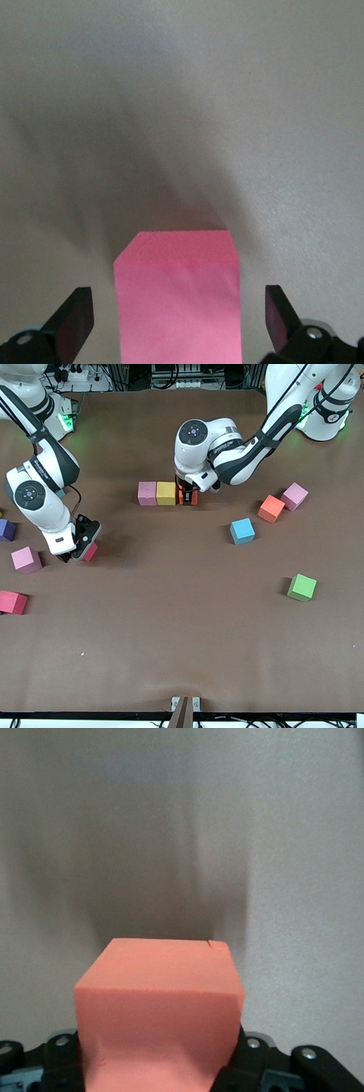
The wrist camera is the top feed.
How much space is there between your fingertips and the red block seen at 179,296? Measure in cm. 3.0 centimeters
